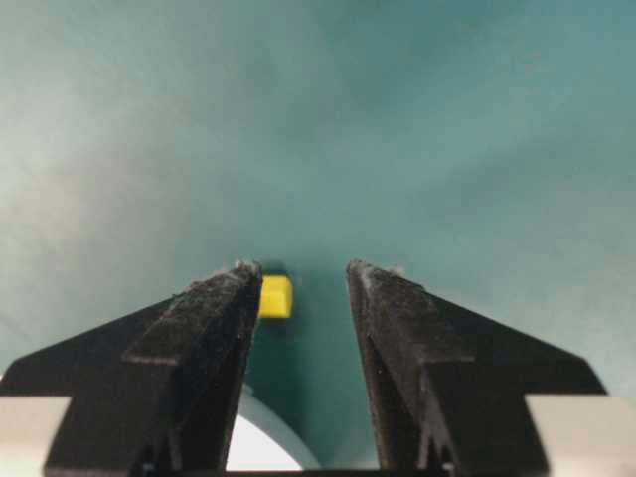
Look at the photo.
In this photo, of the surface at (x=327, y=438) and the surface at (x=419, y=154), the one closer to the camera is the surface at (x=419, y=154).
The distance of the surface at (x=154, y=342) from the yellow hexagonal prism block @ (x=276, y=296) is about 13.2 cm.
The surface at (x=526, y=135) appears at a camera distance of 21.0 cm.
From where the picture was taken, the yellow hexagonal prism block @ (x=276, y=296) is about 22.4 cm away.
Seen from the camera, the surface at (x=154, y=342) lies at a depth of 9.3 cm.
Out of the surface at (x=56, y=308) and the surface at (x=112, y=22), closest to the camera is the surface at (x=112, y=22).
